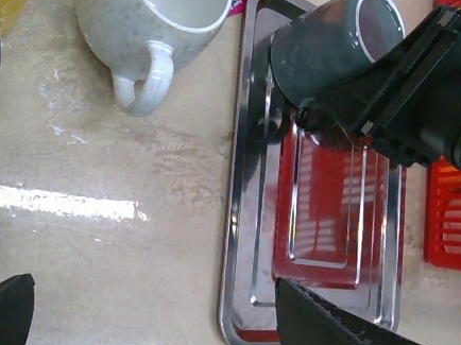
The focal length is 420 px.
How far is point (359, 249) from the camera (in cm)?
45.9
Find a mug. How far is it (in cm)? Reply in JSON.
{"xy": [149, 12], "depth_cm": 23.8}
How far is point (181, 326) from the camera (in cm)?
33.9
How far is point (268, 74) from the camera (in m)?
0.396
